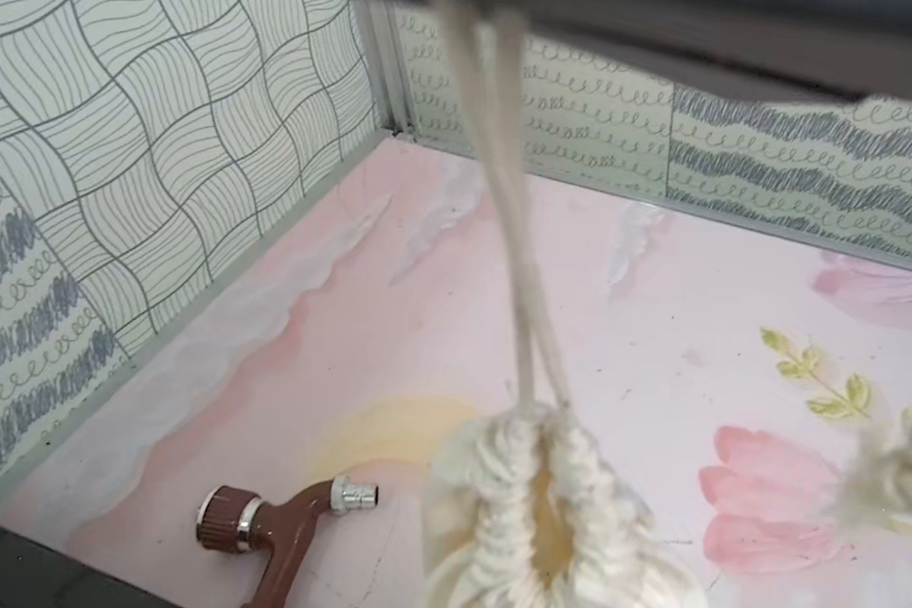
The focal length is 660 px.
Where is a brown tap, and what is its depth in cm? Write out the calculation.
Position in the image: (238, 522)
Edges: (210, 494), (301, 562)
Span in the image = sqrt((301 - 210)^2 + (562 - 494)^2) = 114 px
Real span ≈ 7.1 cm
Distance from the camera = focal length * real span / span in the image = 660 * 7.1 / 114 = 41.1 cm
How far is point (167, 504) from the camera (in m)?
0.46
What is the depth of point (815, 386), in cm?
49.5
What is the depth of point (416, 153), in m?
0.73
